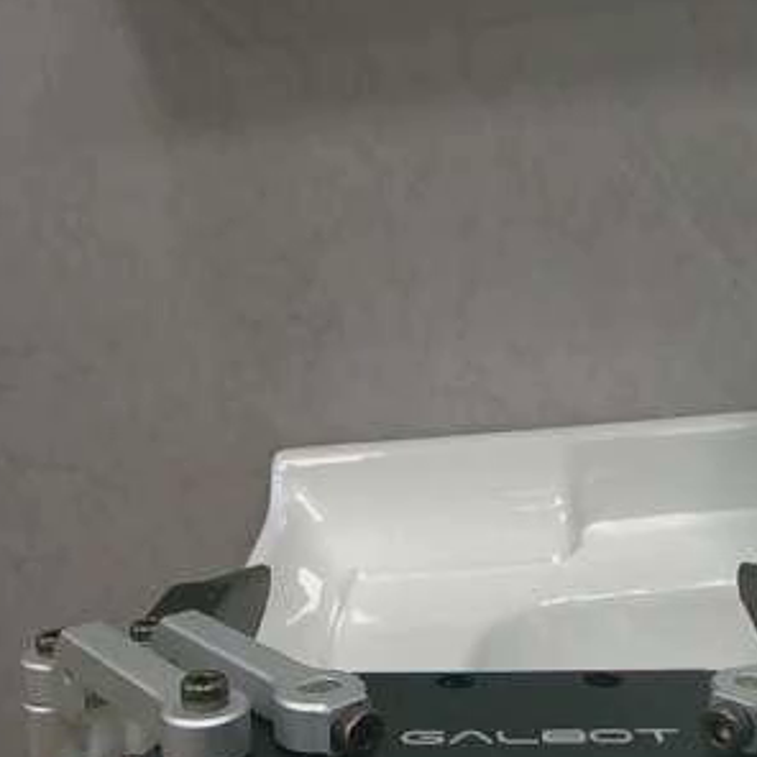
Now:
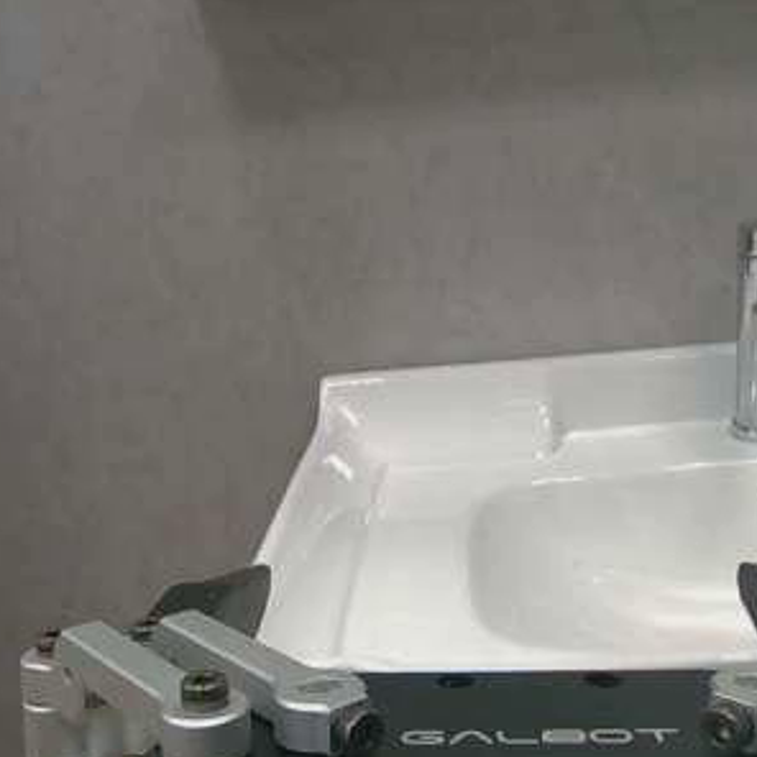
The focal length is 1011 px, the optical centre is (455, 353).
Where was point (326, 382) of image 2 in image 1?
[281, 460]
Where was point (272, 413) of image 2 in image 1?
[213, 494]
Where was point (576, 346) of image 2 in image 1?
[600, 413]
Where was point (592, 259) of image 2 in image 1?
[621, 303]
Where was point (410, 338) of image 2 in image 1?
[388, 402]
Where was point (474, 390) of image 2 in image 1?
[469, 470]
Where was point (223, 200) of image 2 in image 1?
[147, 227]
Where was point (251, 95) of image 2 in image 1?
[182, 92]
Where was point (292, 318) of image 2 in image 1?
[238, 376]
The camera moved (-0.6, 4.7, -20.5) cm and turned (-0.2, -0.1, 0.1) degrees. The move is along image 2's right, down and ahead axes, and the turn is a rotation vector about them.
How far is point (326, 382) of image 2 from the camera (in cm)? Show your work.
Match in image 1: (281, 460)
Lens distortion: small
Corrected for the turn = (281, 460) rotated by (0.2, 0.1, -0.1) degrees = (283, 457)
Disparity in y = 457 - 382 = 75 px
Pixels from centre = 457 - 353 = 104 px
Depth = (focal length * move down - pixels from centre * move ahead) / disparity = (1011 * 4.7 - 104 * (-20.5)) / 75 = (4751.7 - (-2132)) / 75 = 6883.7 / 75 = 91.8 cm
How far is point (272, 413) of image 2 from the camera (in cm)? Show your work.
Match in image 1: (213, 494)
Lens distortion: small
Corrected for the turn = (213, 494) rotated by (0.2, 0.1, -0.1) degrees = (215, 491)
Disparity in y = 491 - 413 = 78 px
Pixels from centre = 491 - 353 = 138 px
Depth = (focal length * move down - pixels from centre * move ahead) / disparity = (1011 * 4.7 - 138 * (-20.5)) / 78 = (4751.7 - (-2829)) / 78 = 7580.7 / 78 = 97.2 cm
